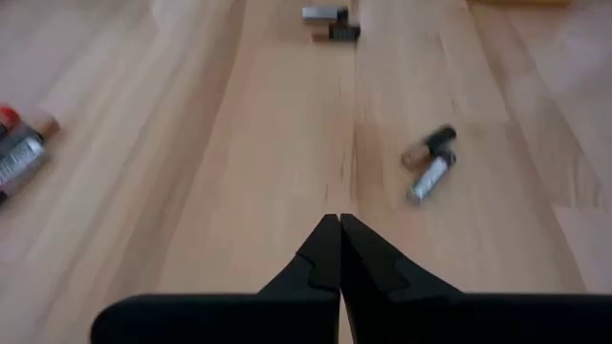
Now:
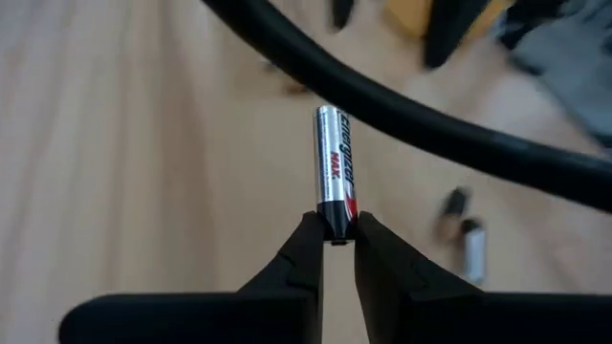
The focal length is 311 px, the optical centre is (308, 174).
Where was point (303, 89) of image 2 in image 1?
[331, 39]
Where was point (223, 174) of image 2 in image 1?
[239, 89]
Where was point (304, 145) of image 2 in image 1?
[312, 78]
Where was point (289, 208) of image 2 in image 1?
[277, 116]
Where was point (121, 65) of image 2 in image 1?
[201, 19]
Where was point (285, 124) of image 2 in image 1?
[303, 63]
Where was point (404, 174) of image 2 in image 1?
[397, 110]
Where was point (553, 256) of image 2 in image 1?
[547, 208]
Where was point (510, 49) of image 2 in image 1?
out of view
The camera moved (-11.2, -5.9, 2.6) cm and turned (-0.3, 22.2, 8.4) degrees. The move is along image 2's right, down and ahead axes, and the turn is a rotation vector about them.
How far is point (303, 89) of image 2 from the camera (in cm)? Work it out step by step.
In image 1: (331, 39)
Lens distortion: small
Corrected for the turn = (331, 39) rotated by (0.3, -22.2, -8.4) degrees = (185, 36)
Parallax in x = 185 - 303 = -118 px
Pixels from centre = 185 - 308 = -123 px
Depth = (focal length * move right - pixels from centre * move ahead) / parallax = (311 * (-11.2) - (-123) * 2.6) / (-118) = (-3483.2 - (-319.8)) / (-118) = -3163.4 / (-118) = 26.8 cm
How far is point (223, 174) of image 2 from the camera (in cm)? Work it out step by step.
In image 1: (239, 89)
Lens distortion: small
Corrected for the turn = (239, 89) rotated by (0.3, -22.2, -8.4) degrees = (77, 94)
Parallax in x = 77 - 223 = -146 px
Pixels from centre = 77 - 308 = -231 px
Depth = (focal length * move right - pixels from centre * move ahead) / parallax = (311 * (-11.2) - (-231) * 2.6) / (-146) = (-3483.2 - (-600.6)) / (-146) = -2882.6 / (-146) = 19.7 cm
